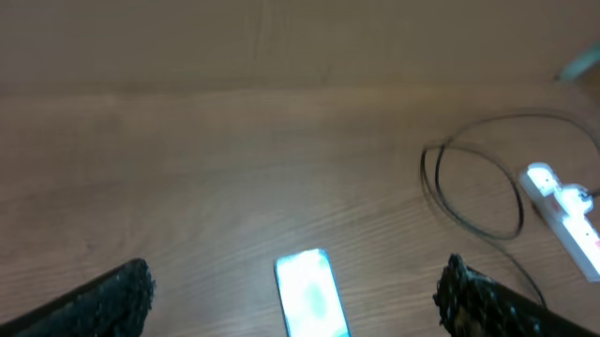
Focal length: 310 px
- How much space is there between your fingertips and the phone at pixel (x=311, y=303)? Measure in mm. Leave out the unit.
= 324
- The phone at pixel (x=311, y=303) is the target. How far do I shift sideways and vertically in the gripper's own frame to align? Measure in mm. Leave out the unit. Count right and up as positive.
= 14, -253
